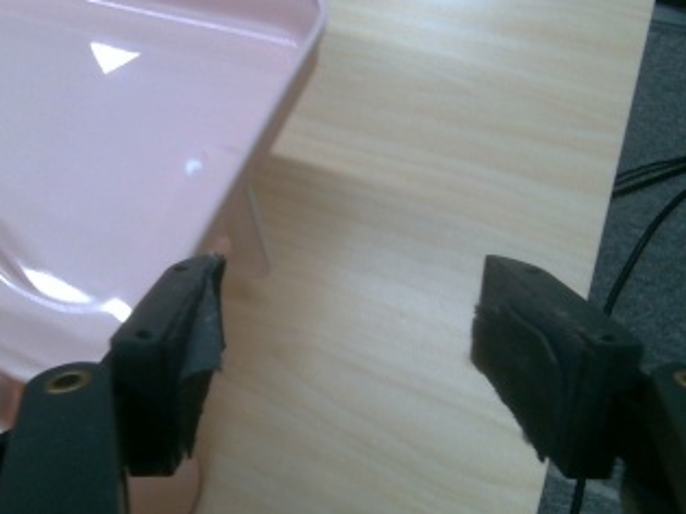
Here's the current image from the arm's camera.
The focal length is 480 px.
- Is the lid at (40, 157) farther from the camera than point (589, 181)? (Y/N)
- N
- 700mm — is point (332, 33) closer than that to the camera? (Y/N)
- Y
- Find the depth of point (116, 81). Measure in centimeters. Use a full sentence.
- From the lens, point (116, 81) is about 19.7cm away.
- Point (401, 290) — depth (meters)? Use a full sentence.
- The estimated depth of point (401, 290) from the camera is 0.237m.
